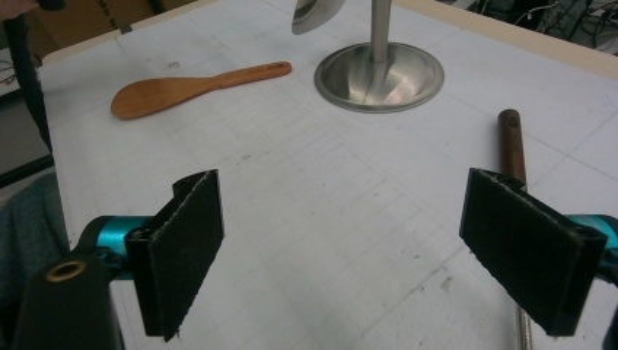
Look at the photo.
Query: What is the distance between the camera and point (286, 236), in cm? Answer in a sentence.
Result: From where the picture was taken, point (286, 236) is about 24.1 cm away.
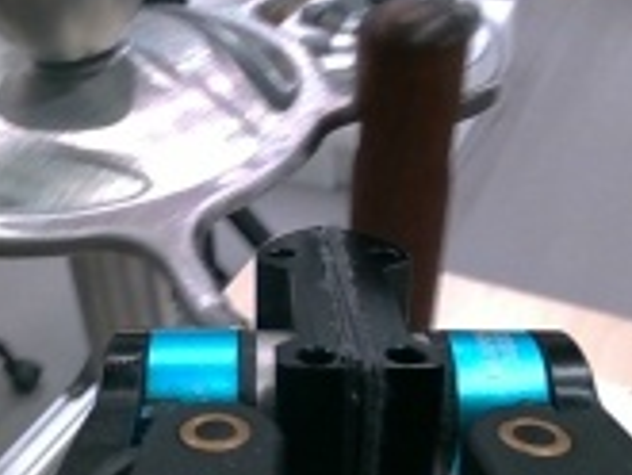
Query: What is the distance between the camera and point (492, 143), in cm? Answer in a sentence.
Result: From where the picture was taken, point (492, 143) is about 215.3 cm away.
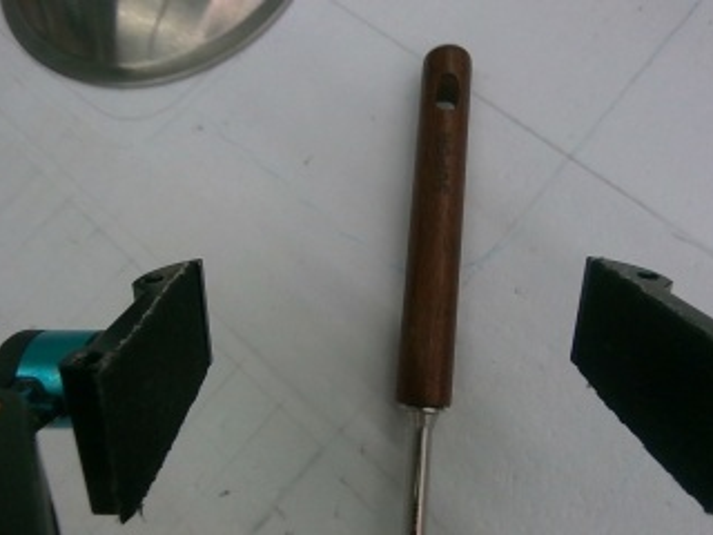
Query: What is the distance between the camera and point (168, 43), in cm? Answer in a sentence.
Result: From where the picture was taken, point (168, 43) is about 19.4 cm away.
